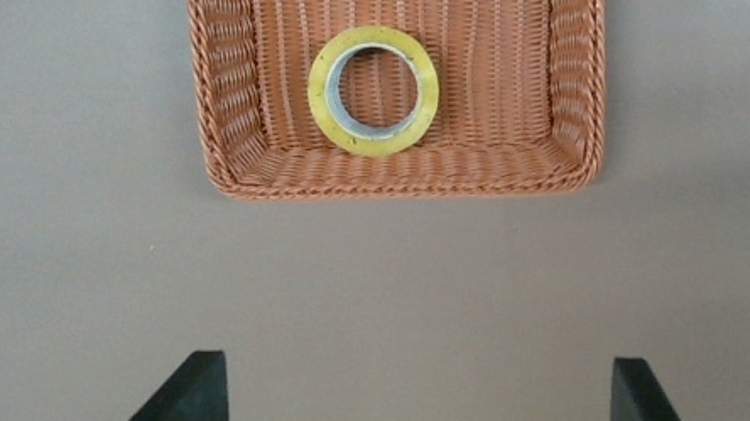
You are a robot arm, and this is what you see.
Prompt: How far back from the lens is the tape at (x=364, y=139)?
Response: Approximately 56.8 cm.

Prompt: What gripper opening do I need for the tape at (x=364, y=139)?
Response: Best guess: 11.1 cm.

